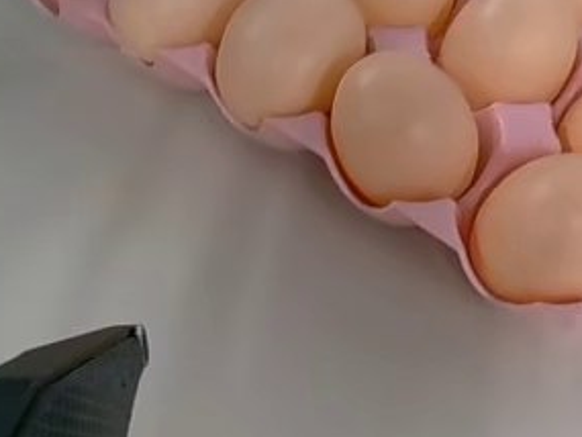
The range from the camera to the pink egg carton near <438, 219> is 0.191m.
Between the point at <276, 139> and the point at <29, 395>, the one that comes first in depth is the point at <29, 395>.
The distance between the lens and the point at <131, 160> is 0.249m.
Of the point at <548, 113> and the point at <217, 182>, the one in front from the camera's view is the point at <548, 113>.
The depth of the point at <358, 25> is 0.220m.
